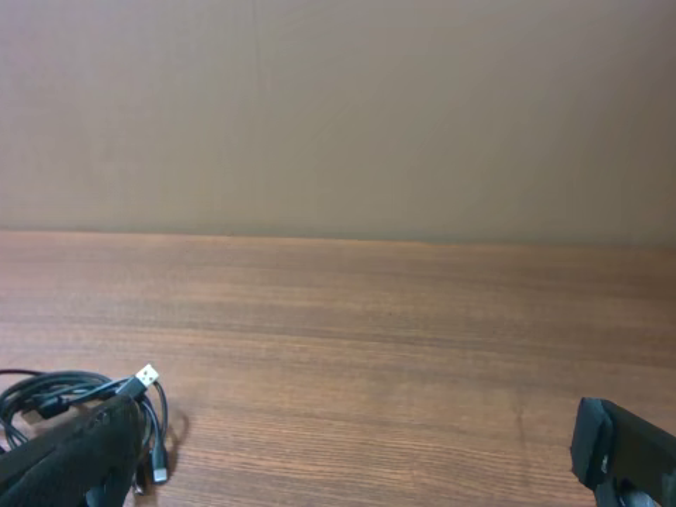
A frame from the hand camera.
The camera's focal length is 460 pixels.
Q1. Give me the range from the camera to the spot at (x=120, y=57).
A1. I'd say 603 millimeters.

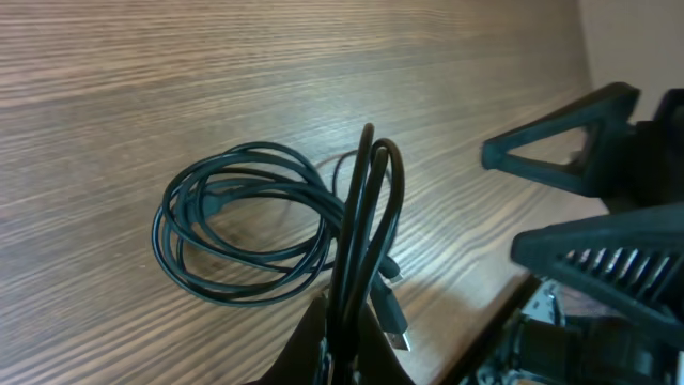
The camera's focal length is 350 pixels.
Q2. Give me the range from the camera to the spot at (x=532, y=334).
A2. I'd say 405 millimeters.

